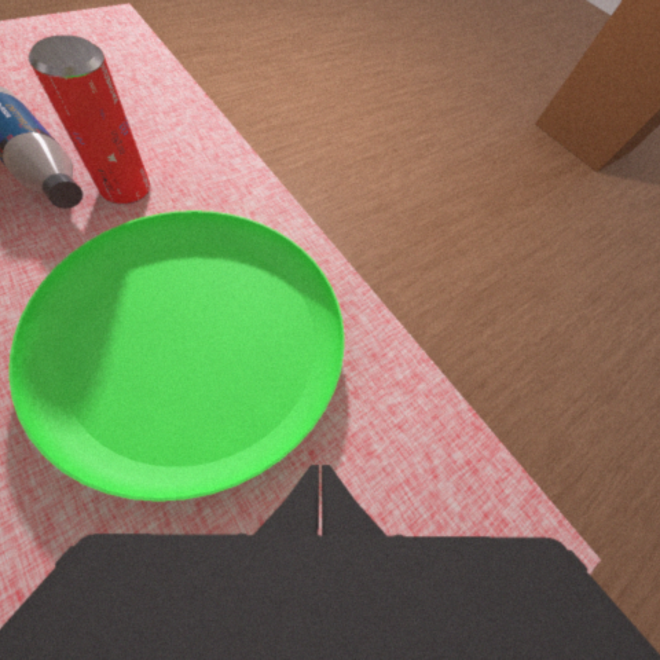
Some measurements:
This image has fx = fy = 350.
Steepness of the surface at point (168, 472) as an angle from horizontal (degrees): 23 deg
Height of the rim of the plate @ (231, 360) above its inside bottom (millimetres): 23 mm
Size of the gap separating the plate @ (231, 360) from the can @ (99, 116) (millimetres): 49 mm
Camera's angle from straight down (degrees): 28 deg
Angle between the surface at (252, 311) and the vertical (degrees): 90 deg
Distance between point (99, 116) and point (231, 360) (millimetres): 235 mm
